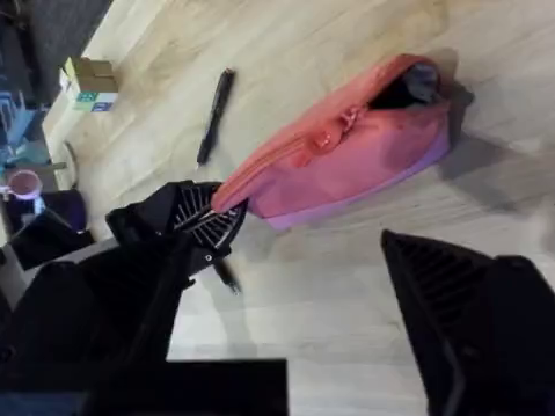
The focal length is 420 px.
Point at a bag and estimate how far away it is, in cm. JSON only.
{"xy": [351, 146], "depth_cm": 28.1}
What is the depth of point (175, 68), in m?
0.563
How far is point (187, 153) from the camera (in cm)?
58.0
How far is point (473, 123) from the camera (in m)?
0.302
